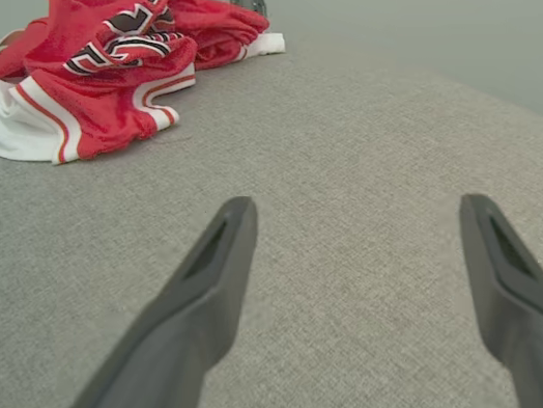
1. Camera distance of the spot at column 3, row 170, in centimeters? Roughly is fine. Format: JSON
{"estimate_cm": 34}
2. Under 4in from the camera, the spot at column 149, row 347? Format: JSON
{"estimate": true}
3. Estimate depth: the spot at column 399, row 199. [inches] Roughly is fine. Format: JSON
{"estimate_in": 11}
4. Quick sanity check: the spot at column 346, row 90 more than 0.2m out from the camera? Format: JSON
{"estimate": true}
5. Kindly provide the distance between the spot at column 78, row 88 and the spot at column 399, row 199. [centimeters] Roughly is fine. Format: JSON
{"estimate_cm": 22}
